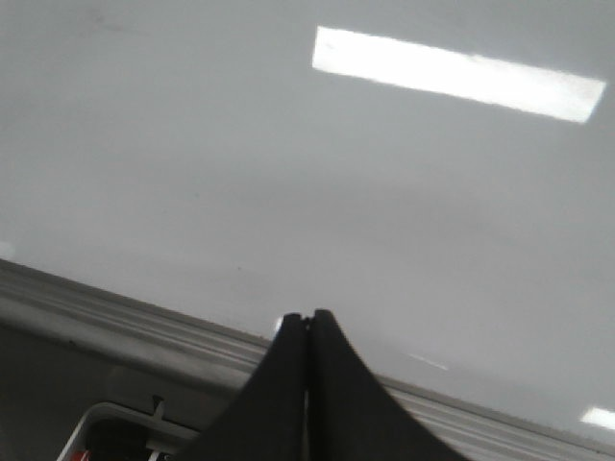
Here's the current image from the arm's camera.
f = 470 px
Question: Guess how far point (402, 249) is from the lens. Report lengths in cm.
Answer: About 16.2 cm

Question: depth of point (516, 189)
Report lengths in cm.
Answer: About 16.2 cm

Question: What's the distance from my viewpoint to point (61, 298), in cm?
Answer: About 15.7 cm

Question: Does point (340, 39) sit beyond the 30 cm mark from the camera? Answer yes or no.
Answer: No

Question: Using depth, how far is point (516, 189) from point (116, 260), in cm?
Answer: About 14.0 cm

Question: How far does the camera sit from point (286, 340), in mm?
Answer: About 97 mm

